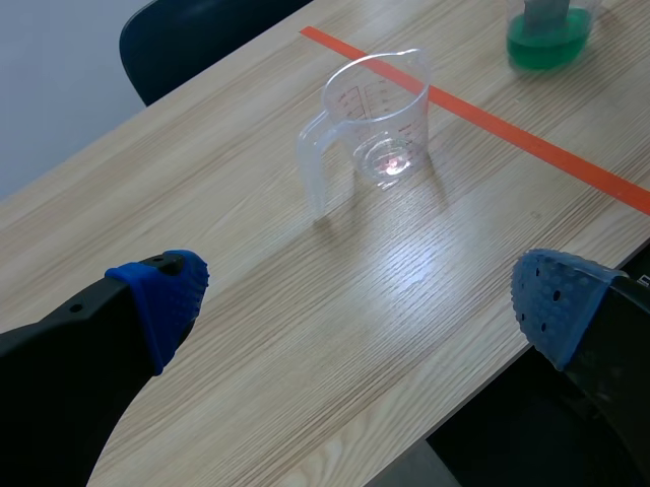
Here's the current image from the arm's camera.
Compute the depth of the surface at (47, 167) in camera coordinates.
Maybe 751 millimetres.
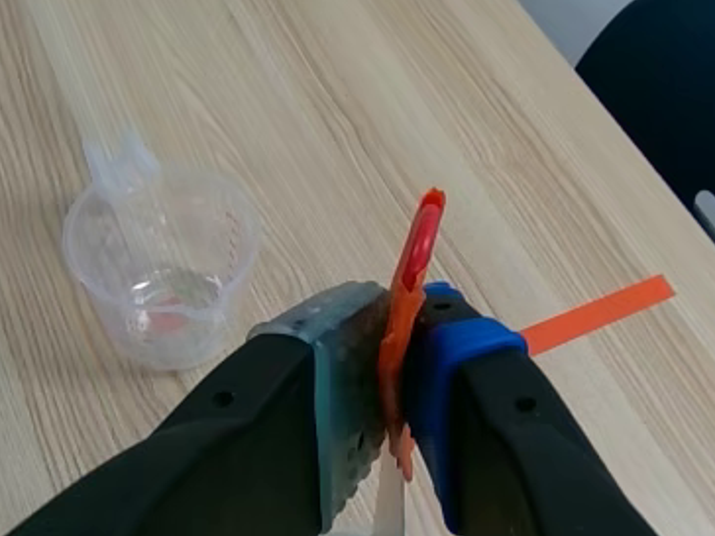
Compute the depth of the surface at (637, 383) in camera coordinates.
Maybe 483 millimetres.
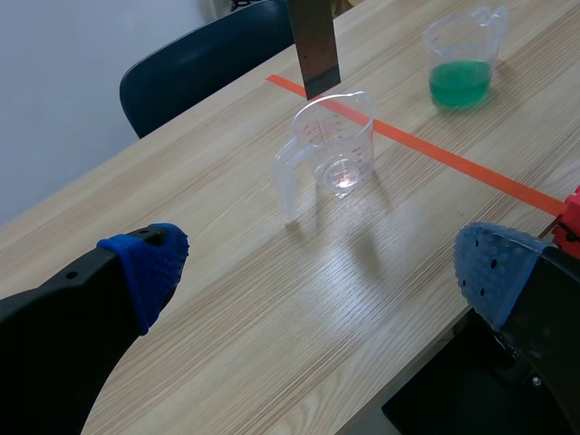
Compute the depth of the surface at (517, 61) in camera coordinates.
Maybe 502 millimetres.
